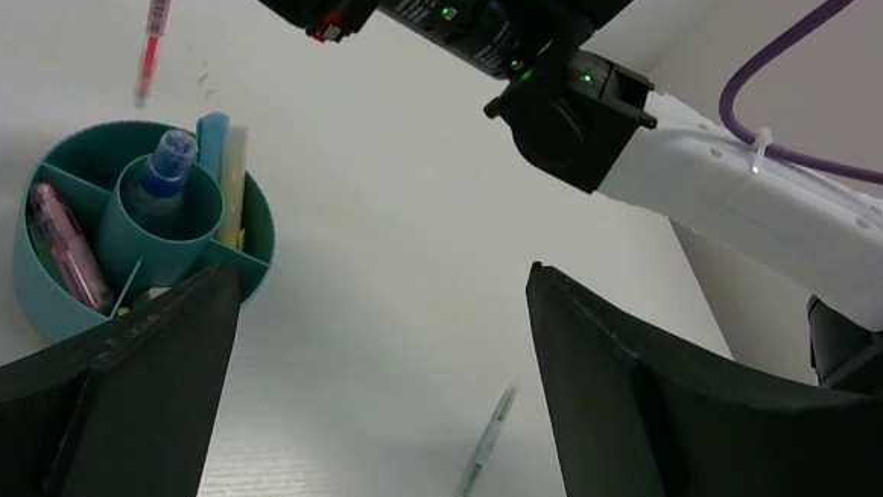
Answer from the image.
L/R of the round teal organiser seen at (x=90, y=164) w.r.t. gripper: left
